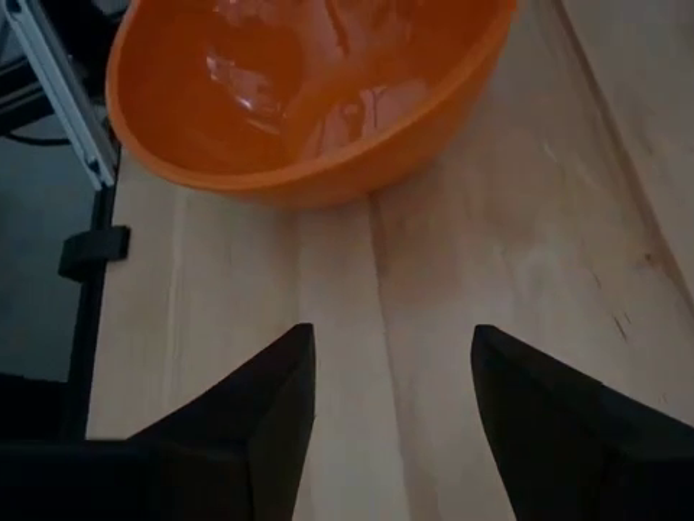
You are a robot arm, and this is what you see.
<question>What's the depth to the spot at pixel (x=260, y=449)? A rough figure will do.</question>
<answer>65 millimetres</answer>
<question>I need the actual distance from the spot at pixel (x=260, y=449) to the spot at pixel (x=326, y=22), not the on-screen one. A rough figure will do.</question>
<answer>293 millimetres</answer>
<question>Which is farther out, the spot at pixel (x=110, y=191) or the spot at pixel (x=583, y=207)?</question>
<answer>The spot at pixel (x=110, y=191)</answer>
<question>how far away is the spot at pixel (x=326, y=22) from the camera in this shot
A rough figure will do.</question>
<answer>298 millimetres</answer>
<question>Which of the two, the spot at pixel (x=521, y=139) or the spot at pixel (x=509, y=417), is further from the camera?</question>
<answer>The spot at pixel (x=521, y=139)</answer>
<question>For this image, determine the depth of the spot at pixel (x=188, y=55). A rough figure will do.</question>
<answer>289 millimetres</answer>
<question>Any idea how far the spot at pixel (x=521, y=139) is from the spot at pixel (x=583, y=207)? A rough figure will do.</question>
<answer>54 millimetres</answer>
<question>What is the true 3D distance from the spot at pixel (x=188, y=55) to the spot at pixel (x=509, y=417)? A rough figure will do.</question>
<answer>285 millimetres</answer>
